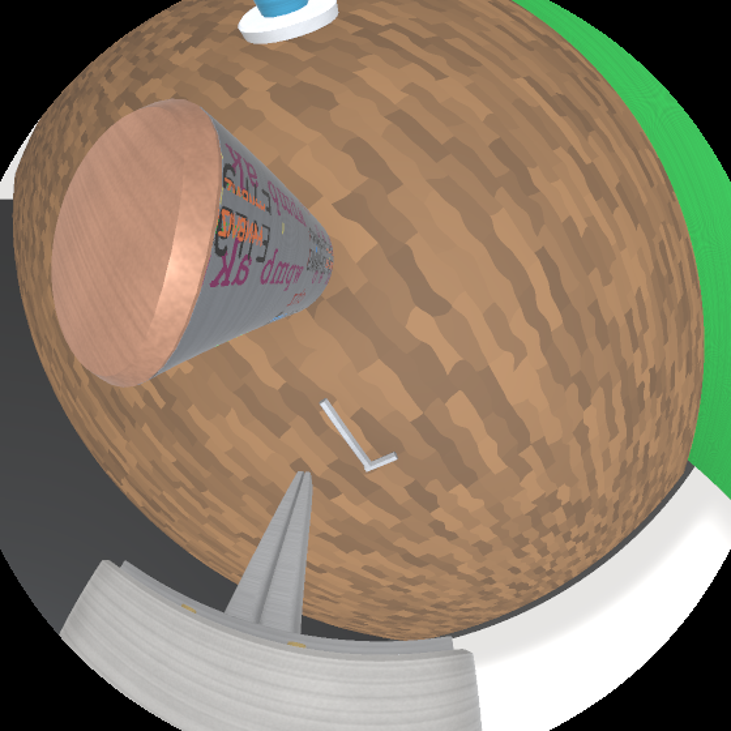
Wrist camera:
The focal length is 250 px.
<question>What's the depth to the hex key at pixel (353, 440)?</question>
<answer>6.7 in</answer>
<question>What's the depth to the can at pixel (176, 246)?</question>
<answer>1.0 in</answer>
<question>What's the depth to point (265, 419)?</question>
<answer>6.9 in</answer>
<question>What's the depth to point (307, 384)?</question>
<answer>6.5 in</answer>
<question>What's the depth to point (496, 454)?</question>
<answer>7.0 in</answer>
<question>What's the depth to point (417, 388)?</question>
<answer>6.4 in</answer>
